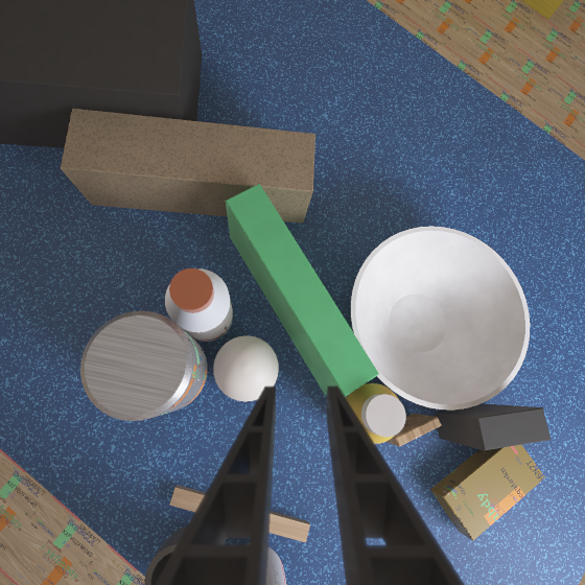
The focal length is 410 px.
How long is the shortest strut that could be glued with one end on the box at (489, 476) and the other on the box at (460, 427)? 0.005 m
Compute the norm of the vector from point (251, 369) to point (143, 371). 0.090 m
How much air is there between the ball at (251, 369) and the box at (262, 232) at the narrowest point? 0.023 m
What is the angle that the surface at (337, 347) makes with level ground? 0 degrees
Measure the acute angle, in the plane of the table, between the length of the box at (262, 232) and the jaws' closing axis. 59 degrees
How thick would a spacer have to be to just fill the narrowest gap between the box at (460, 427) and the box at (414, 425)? 0.019 m
